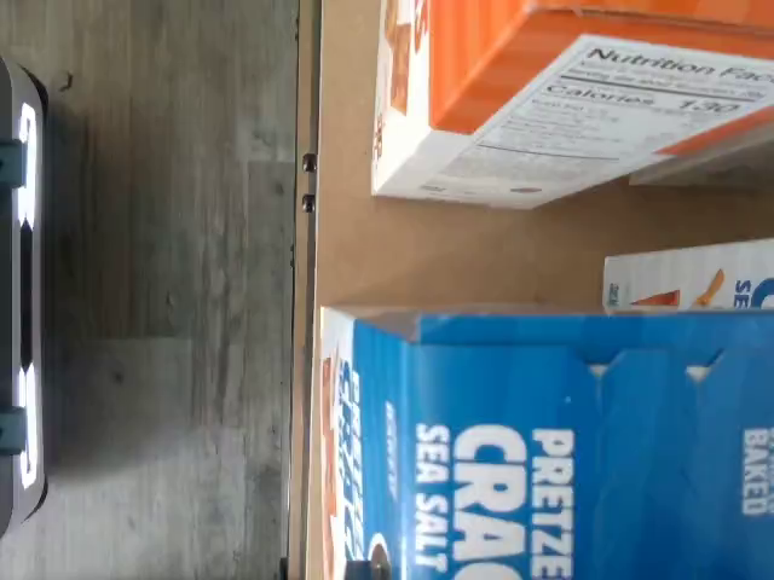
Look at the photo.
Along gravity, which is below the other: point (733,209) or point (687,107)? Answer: point (733,209)
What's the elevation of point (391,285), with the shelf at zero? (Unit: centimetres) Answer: 0.0 cm
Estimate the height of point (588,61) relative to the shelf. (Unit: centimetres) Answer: 19.0 cm
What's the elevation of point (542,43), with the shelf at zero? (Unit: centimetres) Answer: 19.6 cm
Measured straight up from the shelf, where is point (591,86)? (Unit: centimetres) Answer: 17.8 cm
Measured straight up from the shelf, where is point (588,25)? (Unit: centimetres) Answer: 20.4 cm
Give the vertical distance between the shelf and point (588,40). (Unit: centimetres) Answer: 19.9 cm
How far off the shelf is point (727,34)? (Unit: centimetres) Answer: 20.7 cm
